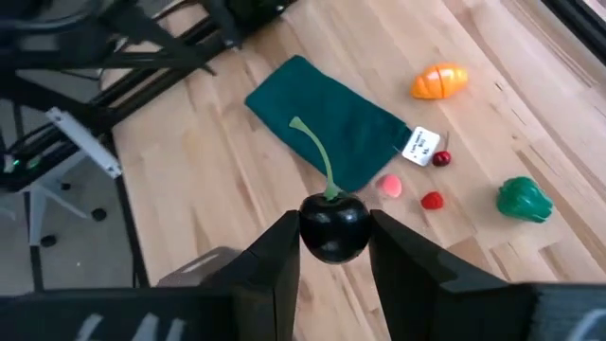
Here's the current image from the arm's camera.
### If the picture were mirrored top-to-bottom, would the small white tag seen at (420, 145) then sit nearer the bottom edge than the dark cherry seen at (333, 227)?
Yes

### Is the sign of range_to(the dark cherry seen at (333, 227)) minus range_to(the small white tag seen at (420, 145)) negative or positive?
Negative

